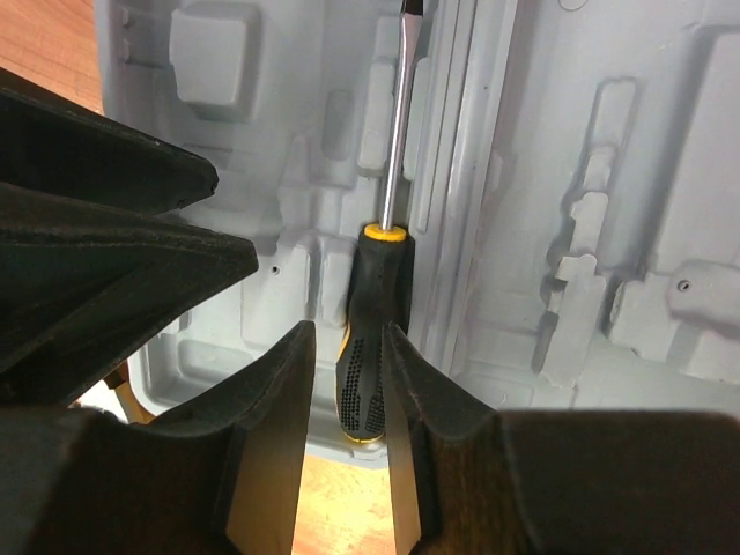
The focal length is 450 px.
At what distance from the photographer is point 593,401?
0.533 ft

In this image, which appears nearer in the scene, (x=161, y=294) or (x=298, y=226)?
(x=161, y=294)

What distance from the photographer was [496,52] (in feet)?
0.424

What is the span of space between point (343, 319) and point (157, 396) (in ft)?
0.309

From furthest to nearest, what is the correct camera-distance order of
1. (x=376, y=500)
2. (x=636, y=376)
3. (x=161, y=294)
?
(x=376, y=500) > (x=636, y=376) > (x=161, y=294)

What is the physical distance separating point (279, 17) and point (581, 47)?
3.69 inches

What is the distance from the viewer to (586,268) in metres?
0.140

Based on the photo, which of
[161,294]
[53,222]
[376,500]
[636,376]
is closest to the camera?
[53,222]

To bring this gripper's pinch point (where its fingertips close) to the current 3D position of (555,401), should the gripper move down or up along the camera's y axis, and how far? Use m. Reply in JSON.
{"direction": "down", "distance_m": 0.028}

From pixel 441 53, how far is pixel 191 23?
0.270 ft

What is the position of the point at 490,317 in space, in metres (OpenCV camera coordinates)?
(0.045, 0.016, 0.164)

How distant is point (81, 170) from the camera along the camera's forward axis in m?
0.133

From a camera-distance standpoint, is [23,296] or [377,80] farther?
[377,80]

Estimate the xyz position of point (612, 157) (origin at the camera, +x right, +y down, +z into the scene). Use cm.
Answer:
(7.4, -3.5, 13.5)

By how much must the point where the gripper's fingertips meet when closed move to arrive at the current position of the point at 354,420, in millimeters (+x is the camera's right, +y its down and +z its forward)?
(2, 35, 18)

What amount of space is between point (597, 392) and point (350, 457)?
0.313 ft

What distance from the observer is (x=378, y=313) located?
0.504 feet

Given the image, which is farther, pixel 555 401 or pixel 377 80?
pixel 555 401

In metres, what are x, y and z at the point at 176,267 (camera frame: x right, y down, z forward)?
(-0.053, -0.002, 0.124)

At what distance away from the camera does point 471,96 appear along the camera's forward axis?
0.133 metres

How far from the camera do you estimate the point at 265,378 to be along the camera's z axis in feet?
0.311

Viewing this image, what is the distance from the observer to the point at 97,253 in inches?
4.17

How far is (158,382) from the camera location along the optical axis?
0.195 metres

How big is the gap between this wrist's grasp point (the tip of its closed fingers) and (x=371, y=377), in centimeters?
2.1

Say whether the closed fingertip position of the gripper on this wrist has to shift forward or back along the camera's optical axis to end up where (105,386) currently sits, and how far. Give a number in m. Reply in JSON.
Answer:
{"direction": "forward", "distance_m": 0.059}

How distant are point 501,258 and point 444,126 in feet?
0.162

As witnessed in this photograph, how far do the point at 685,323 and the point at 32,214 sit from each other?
176 mm
